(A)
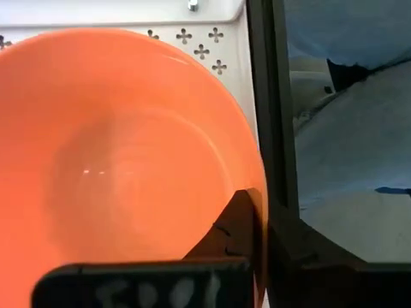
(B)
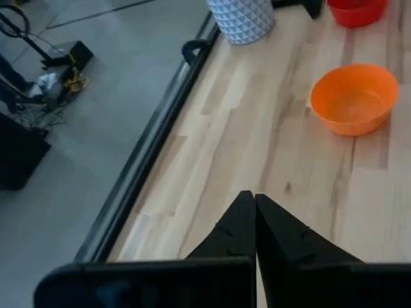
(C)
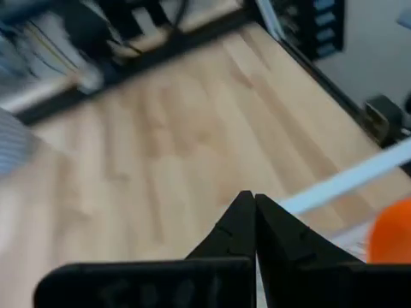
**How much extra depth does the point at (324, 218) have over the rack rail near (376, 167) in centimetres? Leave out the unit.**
12.5

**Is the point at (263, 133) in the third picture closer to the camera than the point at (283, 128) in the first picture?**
No.

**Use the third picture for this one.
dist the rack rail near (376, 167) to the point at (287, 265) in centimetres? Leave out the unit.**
16.6

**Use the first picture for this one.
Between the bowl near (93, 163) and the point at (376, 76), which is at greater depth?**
point at (376, 76)

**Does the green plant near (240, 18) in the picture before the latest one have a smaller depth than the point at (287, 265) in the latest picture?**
No.

